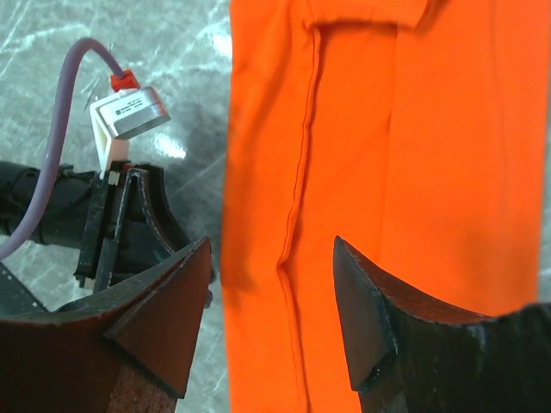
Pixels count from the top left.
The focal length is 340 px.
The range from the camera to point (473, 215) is 251 mm.
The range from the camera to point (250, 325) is 314 mm.
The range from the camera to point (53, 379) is 54 mm.
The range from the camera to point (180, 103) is 327 mm.
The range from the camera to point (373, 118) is 269 mm.
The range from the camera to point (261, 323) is 311 mm.
